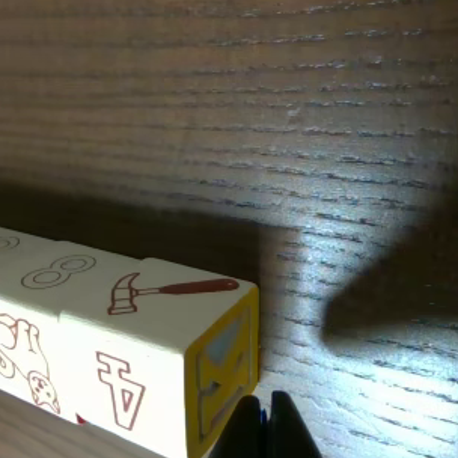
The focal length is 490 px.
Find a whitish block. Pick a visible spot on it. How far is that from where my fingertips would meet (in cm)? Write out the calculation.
Where the fingertips would meet: pixel (255, 435), depth ≈ 9.5 cm
Whitish block: pixel (158, 327), depth ≈ 9.2 cm
Ahead = object depth - fingertip depth = 9.2 - 9.5 = -0.3 cm
Right of the fingertips ≈ -1.8 cm
Down from the fingertips ≈ -2.1 cm
Distance = √(ahead² + right² + down²) = √((-0.3)² + (-1.8)² + (-2.1)²) = 2.8 cm
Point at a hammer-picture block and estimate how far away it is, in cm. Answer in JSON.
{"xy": [107, 335], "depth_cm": 9.2}
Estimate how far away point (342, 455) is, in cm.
11.7
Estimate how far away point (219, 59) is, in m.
0.094
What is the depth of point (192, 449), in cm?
9.5
